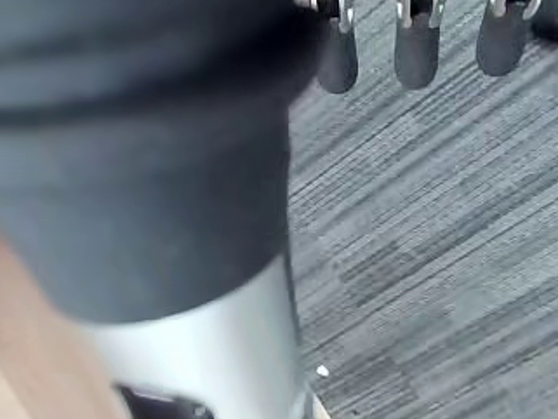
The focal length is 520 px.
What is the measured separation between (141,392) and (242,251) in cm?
2.5

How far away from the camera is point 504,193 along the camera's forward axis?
55.1 centimetres

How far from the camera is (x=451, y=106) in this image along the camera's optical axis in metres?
0.56

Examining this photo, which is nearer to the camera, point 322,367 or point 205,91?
point 205,91

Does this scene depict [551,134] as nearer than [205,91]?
No

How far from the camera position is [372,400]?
2.158 ft

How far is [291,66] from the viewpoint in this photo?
6.1cm

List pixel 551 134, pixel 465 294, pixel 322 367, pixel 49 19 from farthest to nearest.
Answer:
pixel 322 367, pixel 465 294, pixel 551 134, pixel 49 19

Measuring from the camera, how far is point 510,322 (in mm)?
570

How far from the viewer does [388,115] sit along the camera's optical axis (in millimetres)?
593

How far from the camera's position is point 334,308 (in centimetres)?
66.0

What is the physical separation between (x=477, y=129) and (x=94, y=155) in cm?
55.8

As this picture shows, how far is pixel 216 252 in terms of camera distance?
64mm

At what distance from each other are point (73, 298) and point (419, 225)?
56.1 centimetres

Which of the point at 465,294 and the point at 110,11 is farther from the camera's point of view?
the point at 465,294

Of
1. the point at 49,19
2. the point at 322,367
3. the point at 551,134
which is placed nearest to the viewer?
the point at 49,19

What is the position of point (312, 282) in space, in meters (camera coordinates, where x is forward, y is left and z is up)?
(0.668, -0.042, -0.092)

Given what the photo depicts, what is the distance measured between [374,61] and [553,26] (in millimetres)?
193

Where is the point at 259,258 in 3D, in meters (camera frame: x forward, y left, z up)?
(0.069, 0.002, -0.006)

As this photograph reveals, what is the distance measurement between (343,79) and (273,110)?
12.0cm

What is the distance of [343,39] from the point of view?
154 mm

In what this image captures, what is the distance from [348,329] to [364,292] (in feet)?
0.17

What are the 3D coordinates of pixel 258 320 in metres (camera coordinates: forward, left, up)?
(0.073, 0.003, -0.015)
